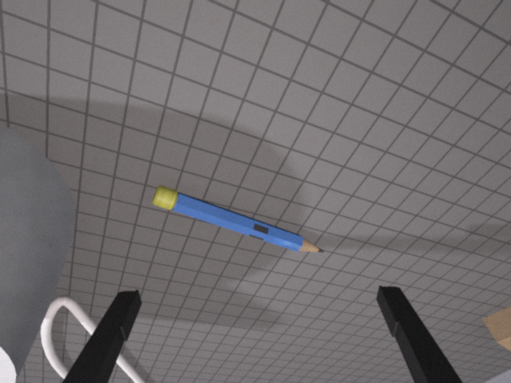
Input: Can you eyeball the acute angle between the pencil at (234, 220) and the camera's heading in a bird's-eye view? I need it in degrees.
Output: 57°.
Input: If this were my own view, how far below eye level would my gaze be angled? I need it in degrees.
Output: 50°.
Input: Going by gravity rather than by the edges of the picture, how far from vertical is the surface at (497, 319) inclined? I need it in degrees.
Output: 0°.
